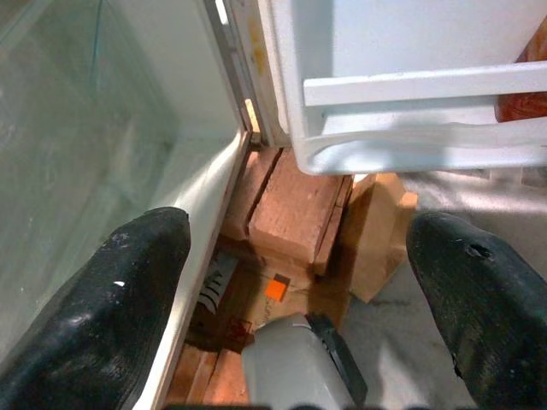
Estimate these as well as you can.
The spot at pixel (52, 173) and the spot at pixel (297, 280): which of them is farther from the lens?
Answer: spot at pixel (297, 280)
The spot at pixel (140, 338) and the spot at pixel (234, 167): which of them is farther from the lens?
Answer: spot at pixel (234, 167)
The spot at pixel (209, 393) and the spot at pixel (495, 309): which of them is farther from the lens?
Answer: spot at pixel (209, 393)
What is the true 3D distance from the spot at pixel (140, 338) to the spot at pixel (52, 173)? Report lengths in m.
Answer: 0.294
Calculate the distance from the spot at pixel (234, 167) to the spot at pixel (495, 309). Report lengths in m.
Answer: 0.405
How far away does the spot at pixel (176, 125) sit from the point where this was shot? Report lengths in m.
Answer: 0.453
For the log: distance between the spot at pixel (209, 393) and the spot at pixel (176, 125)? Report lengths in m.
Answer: 0.367
